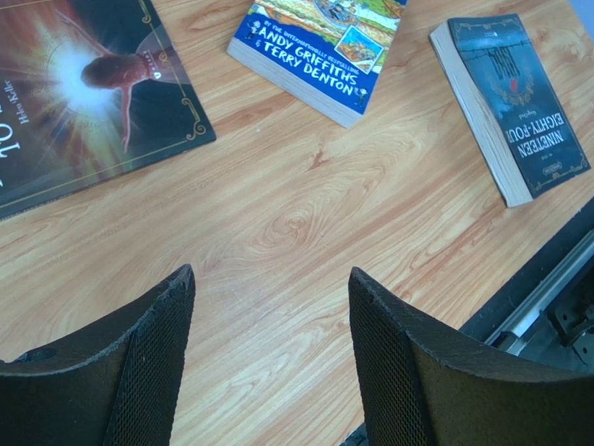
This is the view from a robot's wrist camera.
depth of the surface at <64, 195>
Measure in centimetres. Round it.
=> It's 28 centimeters away.
From the camera's point of view, is the surface at <529, 107> or the surface at <289, 206> farther away?
=> That's the surface at <529, 107>.
What depth does the camera see the surface at <271, 285> at in centimetres? Round it.
=> The surface at <271, 285> sits about 34 centimeters away.
